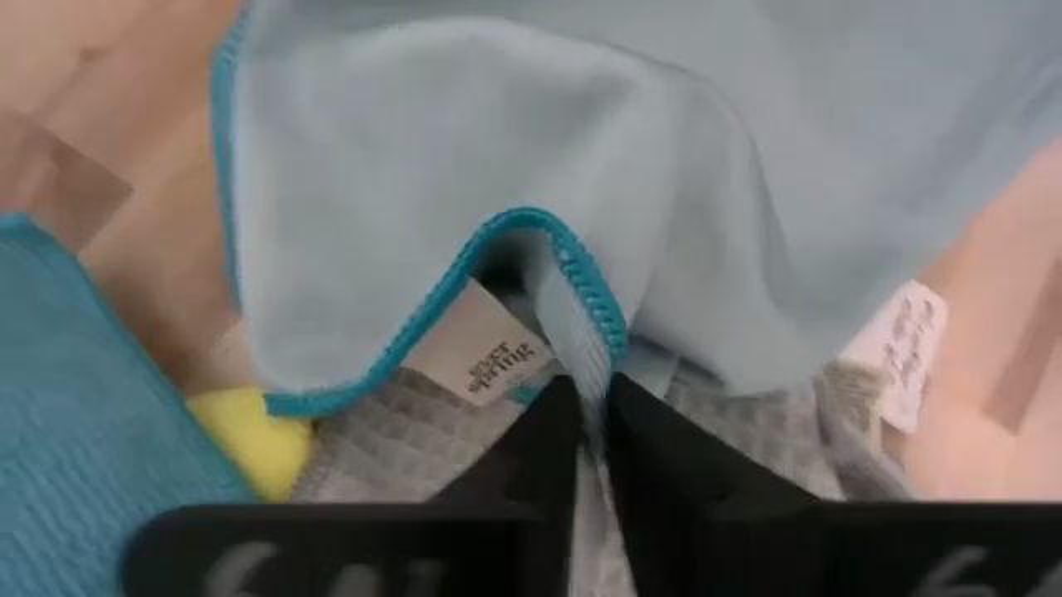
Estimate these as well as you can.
Q: What's the camera depth reading for the teal-edged towel? (in mm) Number only.
A: 103
Q: Planning a pinch grasp: is the white tag at (477, 354) narrower than the 50 mm finger gap?
A: Yes.
